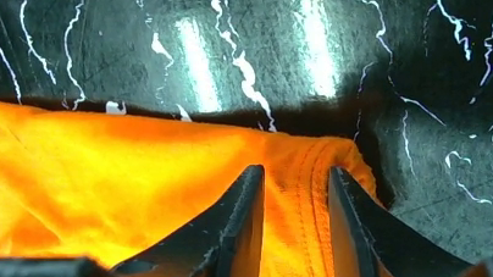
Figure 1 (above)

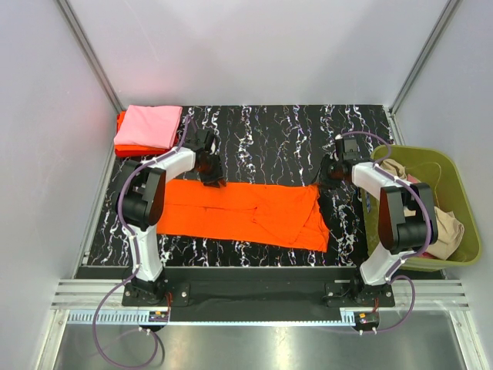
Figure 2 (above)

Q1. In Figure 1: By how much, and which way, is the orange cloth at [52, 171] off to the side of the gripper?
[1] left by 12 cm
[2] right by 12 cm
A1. 1

